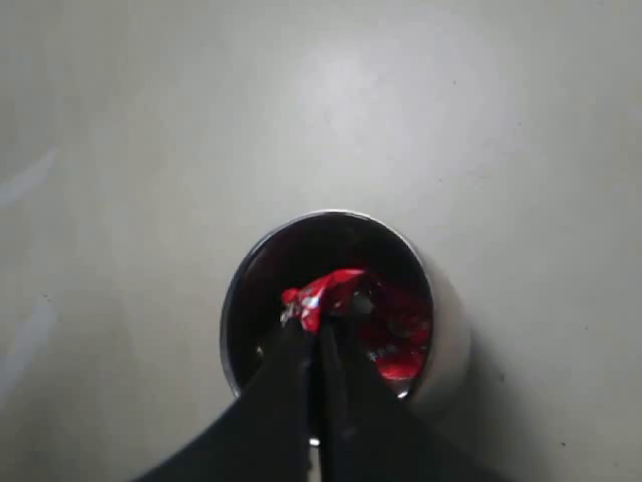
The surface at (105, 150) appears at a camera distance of 12.5 in.
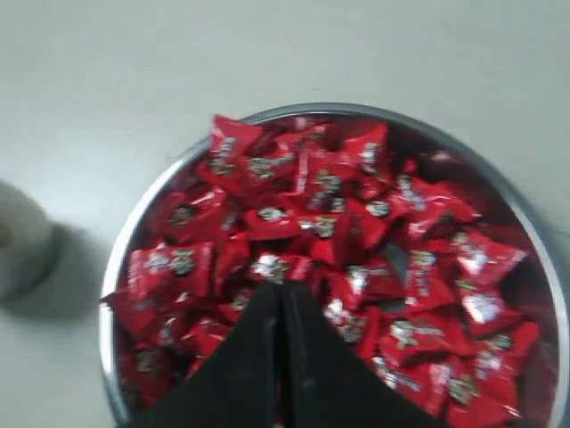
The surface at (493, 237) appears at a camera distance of 9.4 in.
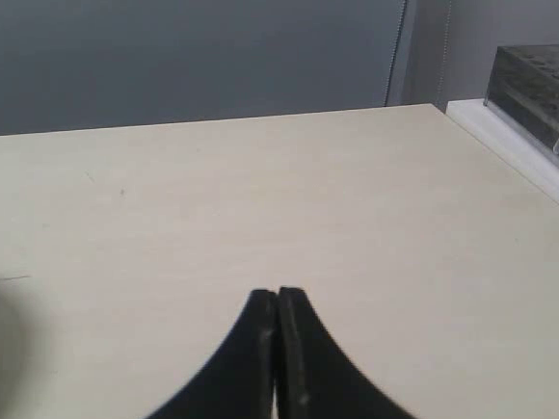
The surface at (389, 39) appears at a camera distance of 35.5 in.
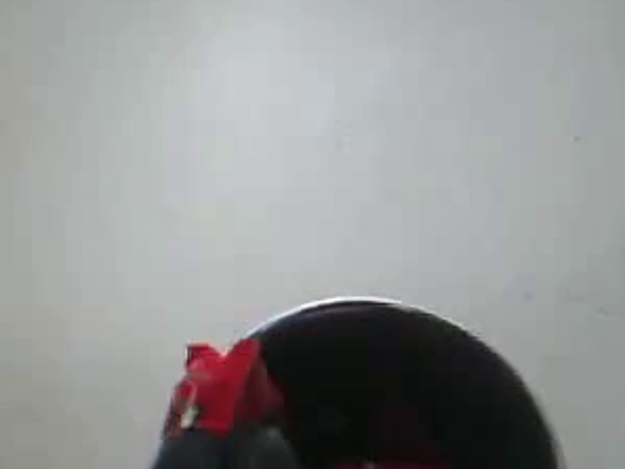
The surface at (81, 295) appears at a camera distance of 11.4 in.
